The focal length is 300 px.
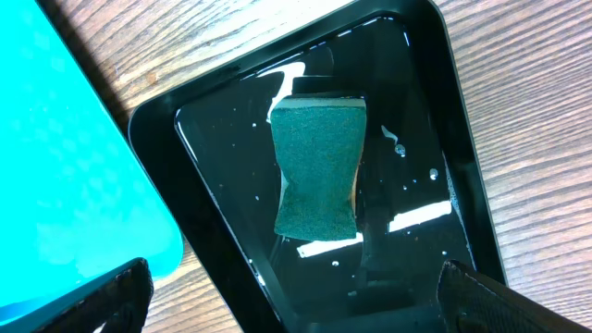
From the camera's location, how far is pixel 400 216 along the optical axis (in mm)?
218

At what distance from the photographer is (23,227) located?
0.291 m

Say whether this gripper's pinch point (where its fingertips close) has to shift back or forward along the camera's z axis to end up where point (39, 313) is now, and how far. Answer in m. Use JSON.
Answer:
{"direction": "back", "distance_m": 0.033}

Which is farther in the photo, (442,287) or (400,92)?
(400,92)

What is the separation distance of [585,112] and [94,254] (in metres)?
0.399

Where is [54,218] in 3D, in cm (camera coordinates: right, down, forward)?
(-22.5, 5.0, 28.0)

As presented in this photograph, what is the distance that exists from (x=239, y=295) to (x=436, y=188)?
16.9cm

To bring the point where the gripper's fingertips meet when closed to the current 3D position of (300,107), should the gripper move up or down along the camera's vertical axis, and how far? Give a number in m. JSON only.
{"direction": "up", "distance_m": 0.068}

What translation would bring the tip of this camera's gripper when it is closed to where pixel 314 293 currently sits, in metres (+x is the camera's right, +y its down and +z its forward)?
(0.019, 0.076, 0.163)

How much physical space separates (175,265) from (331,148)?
17.7 cm

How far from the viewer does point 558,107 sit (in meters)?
0.176

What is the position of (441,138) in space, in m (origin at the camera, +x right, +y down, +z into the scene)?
(0.095, -0.017, 0.192)

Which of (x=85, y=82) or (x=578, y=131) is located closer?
(x=578, y=131)

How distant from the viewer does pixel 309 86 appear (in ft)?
0.642

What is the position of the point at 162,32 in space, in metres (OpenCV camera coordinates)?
(-0.088, -0.090, 0.201)

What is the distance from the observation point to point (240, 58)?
172 millimetres

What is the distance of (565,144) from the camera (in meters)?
0.183

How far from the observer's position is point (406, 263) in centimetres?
23.1

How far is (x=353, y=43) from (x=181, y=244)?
0.676ft

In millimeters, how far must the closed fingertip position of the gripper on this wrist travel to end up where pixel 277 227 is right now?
111

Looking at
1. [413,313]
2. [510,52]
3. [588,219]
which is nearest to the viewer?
[510,52]

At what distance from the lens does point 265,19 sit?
18.7 cm

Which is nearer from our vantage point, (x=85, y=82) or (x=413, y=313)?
(x=85, y=82)

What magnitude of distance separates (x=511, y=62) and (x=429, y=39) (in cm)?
5.4

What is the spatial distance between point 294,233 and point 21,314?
34.5 cm

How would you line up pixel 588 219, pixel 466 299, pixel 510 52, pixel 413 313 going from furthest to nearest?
pixel 413 313 > pixel 588 219 > pixel 510 52 > pixel 466 299

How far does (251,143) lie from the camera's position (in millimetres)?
217
